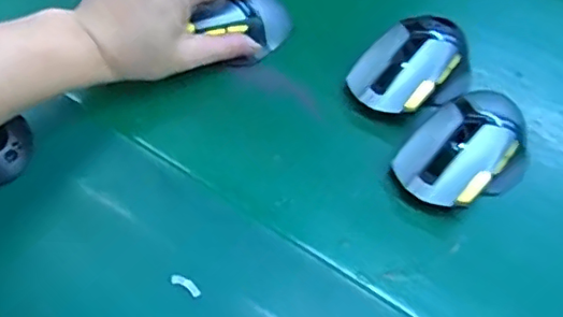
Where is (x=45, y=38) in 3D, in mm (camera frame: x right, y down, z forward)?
(-153, -78, 390)

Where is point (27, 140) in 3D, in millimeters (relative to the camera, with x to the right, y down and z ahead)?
(-181, -13, 424)

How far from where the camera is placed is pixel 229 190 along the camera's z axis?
0.427m

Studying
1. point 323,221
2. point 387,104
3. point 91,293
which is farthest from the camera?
point 387,104

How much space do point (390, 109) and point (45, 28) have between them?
0.250 meters

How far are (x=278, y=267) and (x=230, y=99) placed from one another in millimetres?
144

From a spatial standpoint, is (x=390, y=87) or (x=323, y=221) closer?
(x=323, y=221)

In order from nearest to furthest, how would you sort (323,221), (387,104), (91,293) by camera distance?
(91,293)
(323,221)
(387,104)

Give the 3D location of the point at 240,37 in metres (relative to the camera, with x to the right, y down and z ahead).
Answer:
(-0.033, -0.096, 0.482)

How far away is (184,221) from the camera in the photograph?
0.409 metres

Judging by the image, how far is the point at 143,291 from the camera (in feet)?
1.251

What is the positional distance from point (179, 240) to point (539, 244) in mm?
254

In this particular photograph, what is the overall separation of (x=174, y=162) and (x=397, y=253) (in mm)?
169

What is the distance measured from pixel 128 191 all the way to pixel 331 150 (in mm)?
151

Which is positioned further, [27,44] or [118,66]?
[118,66]

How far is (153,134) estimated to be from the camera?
17.61 inches

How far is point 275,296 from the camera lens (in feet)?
1.257

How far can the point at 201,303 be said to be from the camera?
1.239 feet

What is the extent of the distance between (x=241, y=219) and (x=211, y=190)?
31 mm

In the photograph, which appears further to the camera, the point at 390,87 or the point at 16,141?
the point at 390,87

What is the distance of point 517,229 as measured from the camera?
44.0 cm

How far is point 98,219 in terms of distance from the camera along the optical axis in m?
0.405

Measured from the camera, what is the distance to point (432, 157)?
0.427m
